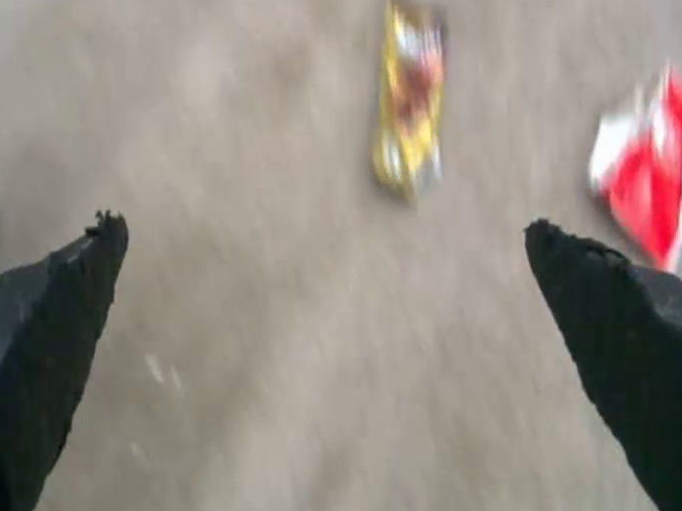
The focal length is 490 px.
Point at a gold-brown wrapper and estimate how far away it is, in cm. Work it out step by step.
Pixel: (409, 107)
Opposite edges: (402, 198), (420, 4)
Size in pixels = sqrt((420 - 402)**2 + (198 - 4)**2) = 195 px
True size ~ 20.4 cm
Depth = focal length * true size / size in pixels = 490 * 20.4 / 195 = 51.3 cm
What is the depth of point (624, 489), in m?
0.371
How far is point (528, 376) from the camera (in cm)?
40.6
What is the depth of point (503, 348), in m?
0.415
